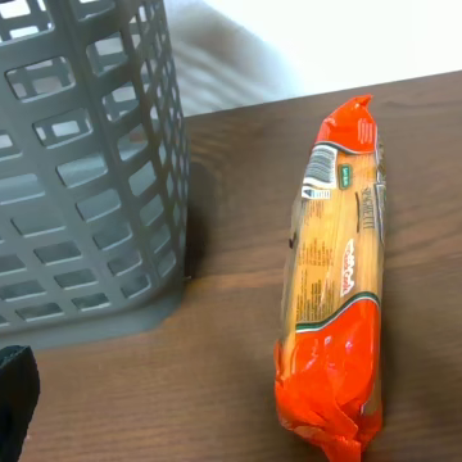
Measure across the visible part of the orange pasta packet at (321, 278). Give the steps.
Real span ≈ 6.0 cm
Opposite edges: (285, 278), (381, 279)
Span in pixels = √((381 - 285)² + (279 - 278)²) = 96 px
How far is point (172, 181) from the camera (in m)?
0.280
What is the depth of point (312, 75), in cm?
57.2
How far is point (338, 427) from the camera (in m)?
0.184
